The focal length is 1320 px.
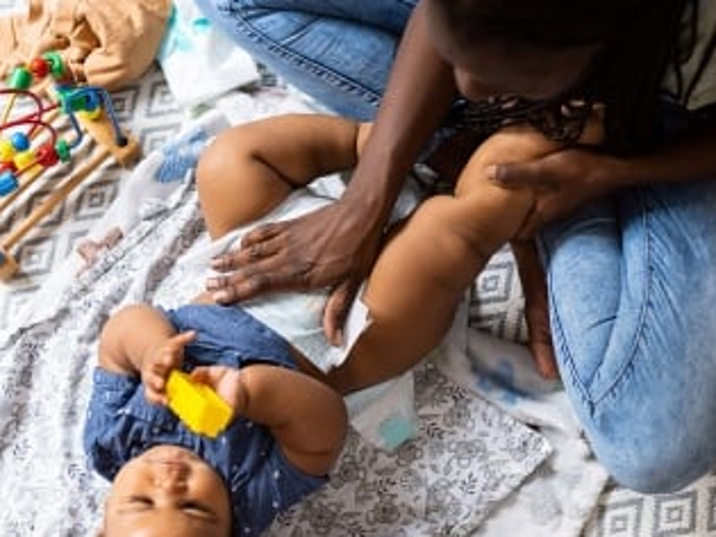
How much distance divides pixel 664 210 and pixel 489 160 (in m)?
0.16

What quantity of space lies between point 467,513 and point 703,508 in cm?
25

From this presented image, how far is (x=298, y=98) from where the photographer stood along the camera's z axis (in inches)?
58.1

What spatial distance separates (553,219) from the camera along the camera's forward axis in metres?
1.20

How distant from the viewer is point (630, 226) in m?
1.20

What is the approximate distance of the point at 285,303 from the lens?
127 centimetres

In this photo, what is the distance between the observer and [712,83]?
1.03 metres

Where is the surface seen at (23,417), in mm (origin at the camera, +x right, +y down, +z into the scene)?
(-356, 158, 1395)

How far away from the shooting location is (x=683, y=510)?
4.53 ft

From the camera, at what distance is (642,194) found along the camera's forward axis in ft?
3.92

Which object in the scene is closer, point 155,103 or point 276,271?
point 276,271

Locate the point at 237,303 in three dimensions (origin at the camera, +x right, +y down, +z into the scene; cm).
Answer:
(-12, 3, 127)

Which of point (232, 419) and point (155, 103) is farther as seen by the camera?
point (155, 103)

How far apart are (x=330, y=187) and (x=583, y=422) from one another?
361 millimetres

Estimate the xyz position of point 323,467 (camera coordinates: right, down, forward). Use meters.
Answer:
(-0.03, 0.19, 1.27)

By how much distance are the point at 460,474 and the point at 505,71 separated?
586 millimetres

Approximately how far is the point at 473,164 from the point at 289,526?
0.42 meters

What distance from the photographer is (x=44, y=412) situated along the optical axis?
54.6 inches

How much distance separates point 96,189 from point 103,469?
36 centimetres

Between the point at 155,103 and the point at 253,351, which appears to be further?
the point at 155,103

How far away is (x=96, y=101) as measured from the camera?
1.46m
